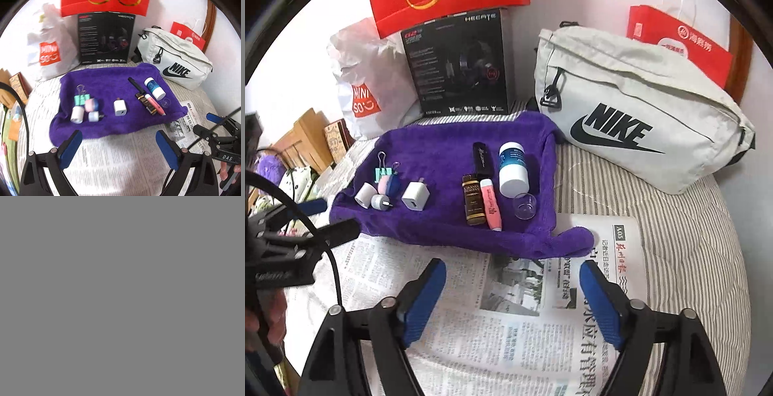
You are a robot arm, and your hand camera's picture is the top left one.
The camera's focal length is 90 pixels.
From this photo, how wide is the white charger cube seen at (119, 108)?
1.1 inches

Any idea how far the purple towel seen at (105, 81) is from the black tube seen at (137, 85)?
4.2 inches

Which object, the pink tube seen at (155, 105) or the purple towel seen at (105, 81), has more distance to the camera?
the purple towel

